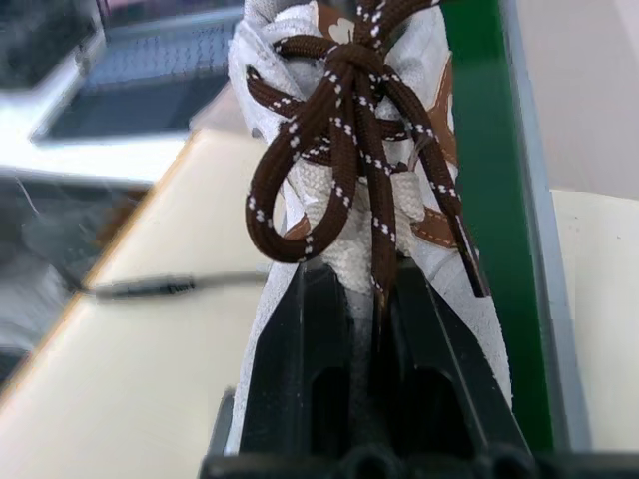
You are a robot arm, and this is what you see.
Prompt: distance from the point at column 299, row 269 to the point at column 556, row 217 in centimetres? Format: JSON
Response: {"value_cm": 18.3}

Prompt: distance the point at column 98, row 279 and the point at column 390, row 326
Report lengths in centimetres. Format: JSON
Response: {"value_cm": 25.1}

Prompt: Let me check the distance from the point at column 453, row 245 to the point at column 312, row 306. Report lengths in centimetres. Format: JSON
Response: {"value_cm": 4.2}

